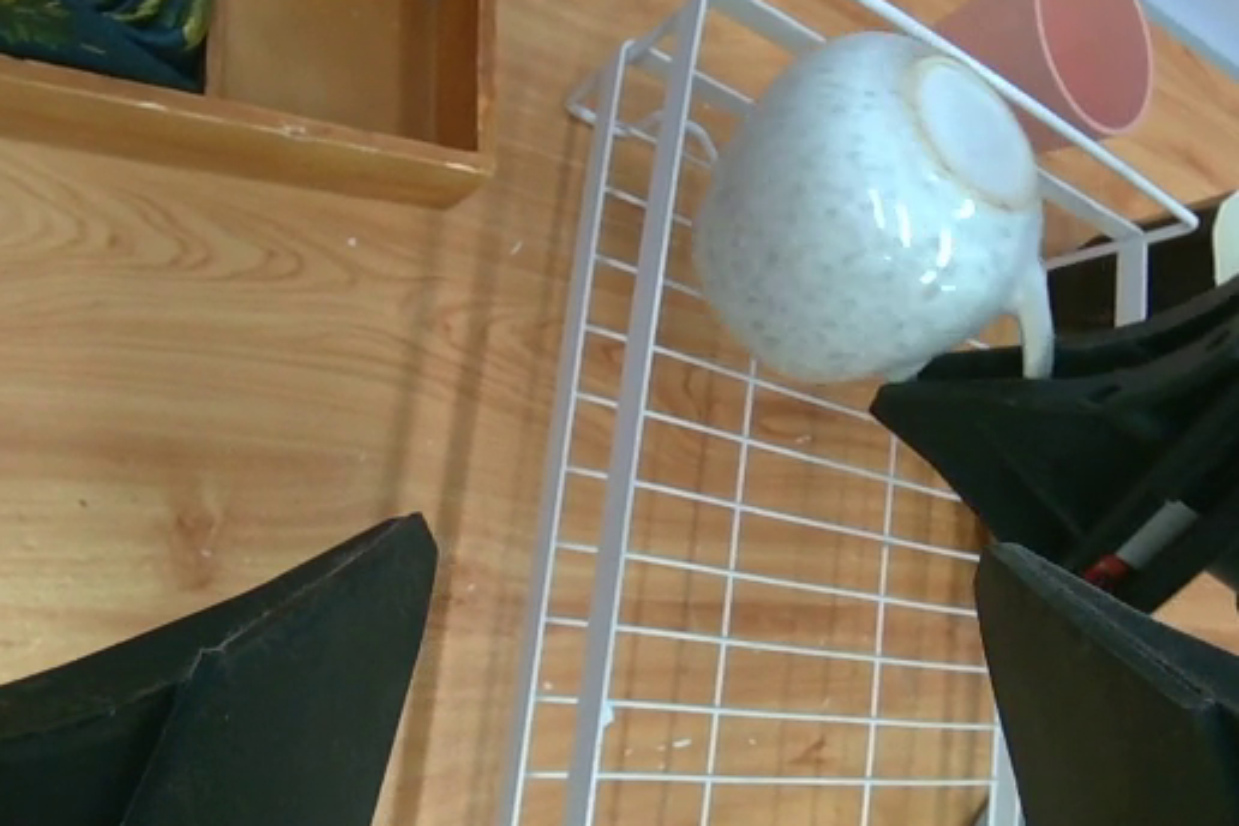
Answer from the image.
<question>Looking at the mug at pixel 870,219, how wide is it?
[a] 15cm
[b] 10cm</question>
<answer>[b] 10cm</answer>
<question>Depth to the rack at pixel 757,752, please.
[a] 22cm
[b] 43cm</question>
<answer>[b] 43cm</answer>
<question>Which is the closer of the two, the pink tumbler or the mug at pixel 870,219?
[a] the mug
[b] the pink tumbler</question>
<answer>[a] the mug</answer>
